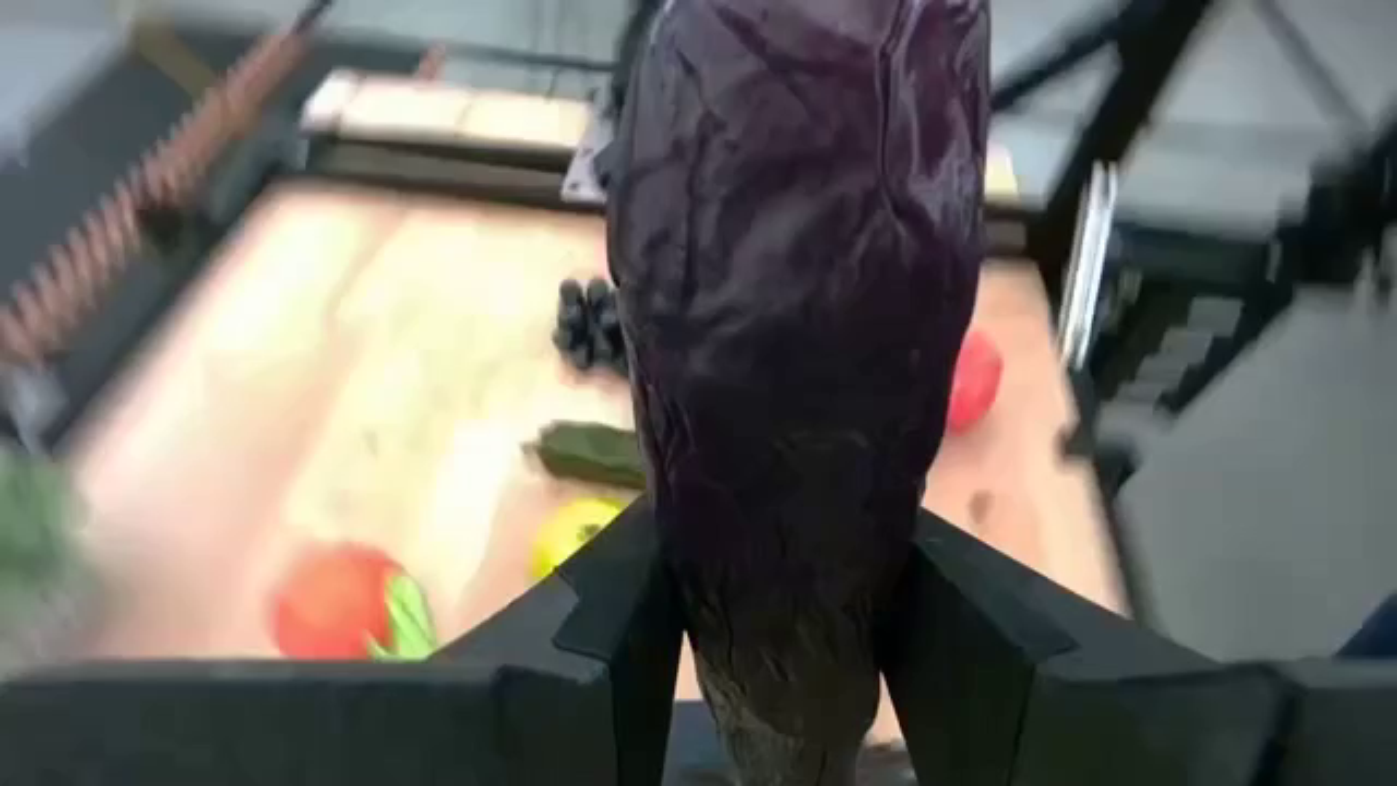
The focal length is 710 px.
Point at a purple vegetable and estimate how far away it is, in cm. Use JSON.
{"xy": [793, 210], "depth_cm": 6.2}
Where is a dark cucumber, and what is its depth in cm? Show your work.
Location: (590, 450)
Opposite edges: (586, 482), (596, 423)
Size in pixels = √((596 - 586)² + (482 - 423)²) = 60 px
Actual size ≈ 4.0 cm
Distance = focal length · actual size / size in pixels = 710 · 4.0 / 60 = 47.3 cm
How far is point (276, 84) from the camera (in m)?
2.32
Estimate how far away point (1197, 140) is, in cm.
238.9
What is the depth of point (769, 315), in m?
0.07
